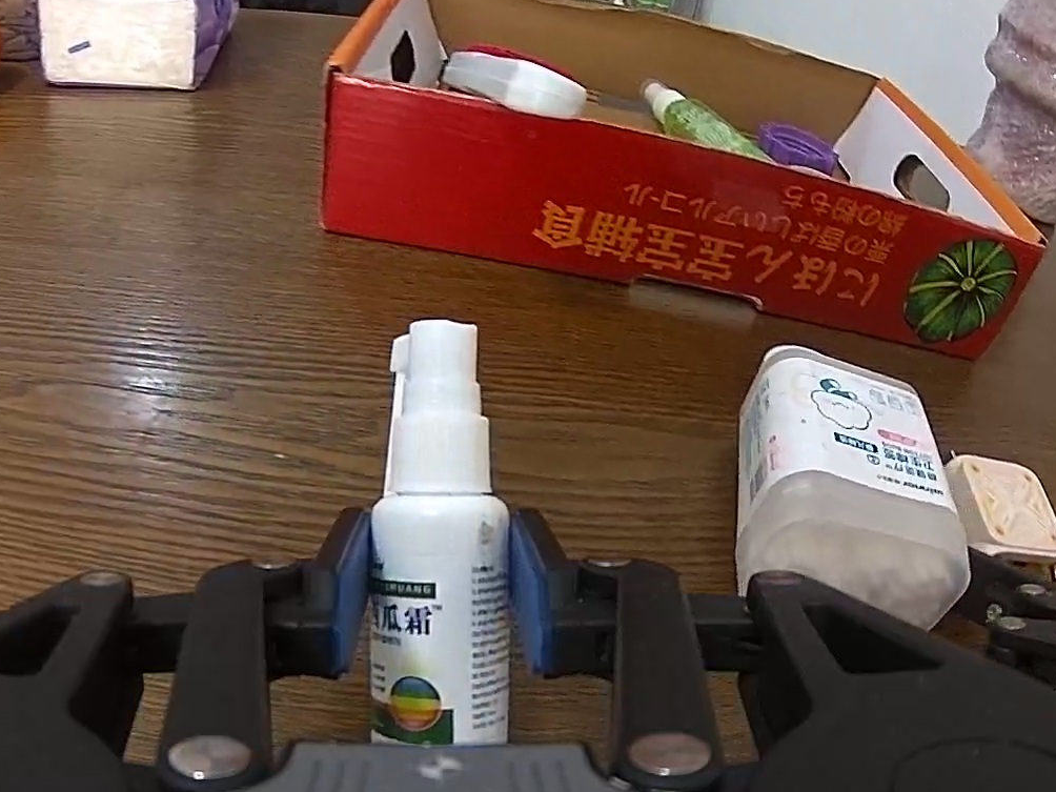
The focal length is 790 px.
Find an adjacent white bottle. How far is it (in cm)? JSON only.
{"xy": [438, 523], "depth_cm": 13.2}
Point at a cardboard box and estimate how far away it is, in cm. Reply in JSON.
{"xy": [595, 195], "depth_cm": 29.7}
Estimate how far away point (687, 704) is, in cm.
6.7
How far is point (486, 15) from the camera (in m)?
0.472
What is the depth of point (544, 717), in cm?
17.1
